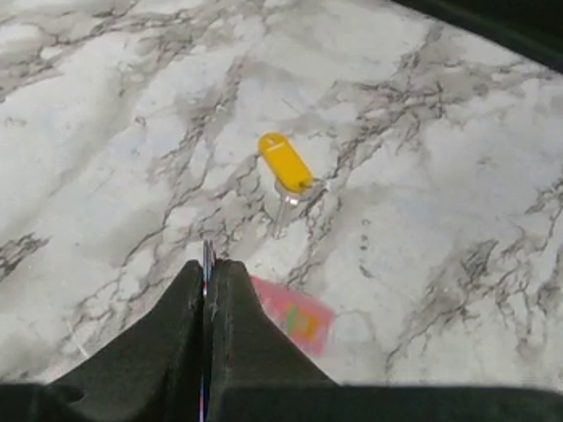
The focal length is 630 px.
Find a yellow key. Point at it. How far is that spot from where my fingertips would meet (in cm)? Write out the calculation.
Where the fingertips would meet: at (210, 275), depth ≈ 14.9 cm
Yellow key: at (276, 148), depth ≈ 43.6 cm
Forward = object depth - fingertip depth = 43.6 - 14.9 = 28.7 cm
Right of the fingertips ≈ 3.1 cm
Down from the fingertips ≈ -5.1 cm
Total distance = √(forward² + right² + down²) = √(28.7² + 3.1² + (-5.1)²) = 29.3 cm
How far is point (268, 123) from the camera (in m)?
0.448
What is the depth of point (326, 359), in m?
0.379
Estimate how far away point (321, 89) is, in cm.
47.5
